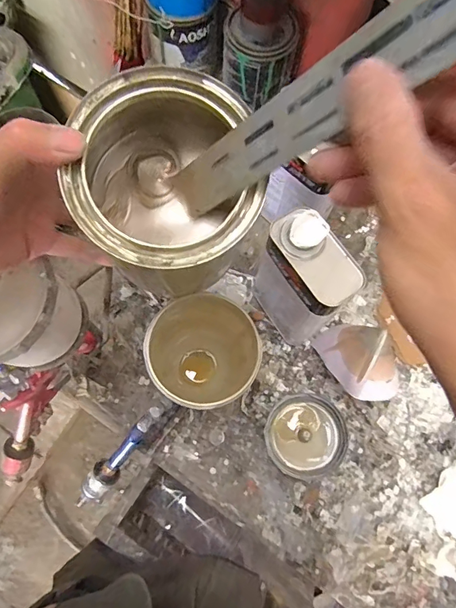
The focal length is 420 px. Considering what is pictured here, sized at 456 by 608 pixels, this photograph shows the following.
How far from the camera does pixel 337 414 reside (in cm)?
54.1

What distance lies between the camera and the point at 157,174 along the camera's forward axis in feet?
0.88

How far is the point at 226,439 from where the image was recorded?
0.56m

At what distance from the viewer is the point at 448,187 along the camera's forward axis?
0.13 metres

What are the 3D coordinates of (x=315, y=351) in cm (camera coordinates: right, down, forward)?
(12.5, 6.8, 59.3)

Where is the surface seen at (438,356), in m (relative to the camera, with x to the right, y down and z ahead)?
(0.070, 0.017, 0.139)

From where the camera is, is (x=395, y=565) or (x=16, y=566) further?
(x=16, y=566)

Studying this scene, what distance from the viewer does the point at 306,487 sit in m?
0.54

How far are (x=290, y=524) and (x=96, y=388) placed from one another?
314mm

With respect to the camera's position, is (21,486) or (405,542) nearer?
(405,542)

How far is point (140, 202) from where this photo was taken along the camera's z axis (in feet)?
0.87

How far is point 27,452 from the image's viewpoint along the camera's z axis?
547mm

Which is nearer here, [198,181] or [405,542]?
[198,181]

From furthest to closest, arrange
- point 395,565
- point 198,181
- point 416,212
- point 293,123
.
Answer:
point 395,565, point 198,181, point 293,123, point 416,212

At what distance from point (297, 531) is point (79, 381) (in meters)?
0.35

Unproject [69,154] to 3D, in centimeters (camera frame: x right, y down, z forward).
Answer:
(-7.9, -7.4, 20.7)

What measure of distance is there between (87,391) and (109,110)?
1.448 ft

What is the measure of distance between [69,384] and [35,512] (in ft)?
3.29

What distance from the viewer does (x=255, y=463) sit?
55.4 centimetres

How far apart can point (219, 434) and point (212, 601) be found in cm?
18.8

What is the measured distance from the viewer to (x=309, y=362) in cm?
59.1

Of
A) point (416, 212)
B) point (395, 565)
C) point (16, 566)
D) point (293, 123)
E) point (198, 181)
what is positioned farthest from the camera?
point (16, 566)

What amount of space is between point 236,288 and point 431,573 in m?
0.44
